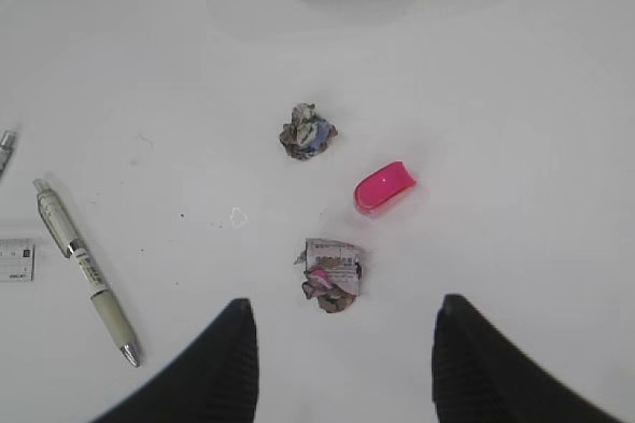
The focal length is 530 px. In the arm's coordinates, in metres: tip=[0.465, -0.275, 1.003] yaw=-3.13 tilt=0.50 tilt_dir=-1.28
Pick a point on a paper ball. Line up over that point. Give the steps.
Paper ball: at (332, 275)
Spot straight below the gripper: (386, 258)
Error right in the image: about -0.031 m
Error up in the image: about -0.009 m
Image right, in the arm's axes = (cos(yaw), sin(yaw)) = (cos(-3.13), sin(-3.13)) = (-1.000, -0.012)
Image up, in the arm's axes = (-sin(yaw), cos(yaw)) = (0.012, -1.000)
Move = error right * image right + error up * image up = -0.031 * (-1.000, -0.012) + (-0.009) * (0.012, -1.000) = (0.031, 0.009) m
Target = tip + move = (0.465, -0.275) + (0.031, 0.009) = (0.496, -0.266) m
Length of the move = sqrt(0.031^2 + 0.009^2) = 0.032 m
Lined up already (within 0.02 m)? 0.032 >= 0.02, so no
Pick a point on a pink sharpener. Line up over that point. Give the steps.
Pink sharpener: at (384, 187)
Spot straight below the gripper: (386, 258)
Error right in the image: about 0.001 m
Error up in the image: about 0.044 m
Image right, in the arm's axes = (cos(yaw), sin(yaw)) = (cos(-3.13), sin(-3.13)) = (-1.000, -0.012)
Image up, in the arm's axes = (-sin(yaw), cos(yaw)) = (0.012, -1.000)
Move = error right * image right + error up * image up = 0.001 * (-1.000, -0.012) + 0.044 * (0.012, -1.000) = (0.000, -0.044) m
Target = tip + move = (0.465, -0.275) + (0.000, -0.044) = (0.465, -0.319) m
Length of the move = sqrt(0.000^2 + (-0.044)^2) = 0.044 m
Lined up already (within 0.02 m)? 0.044 >= 0.02, so no
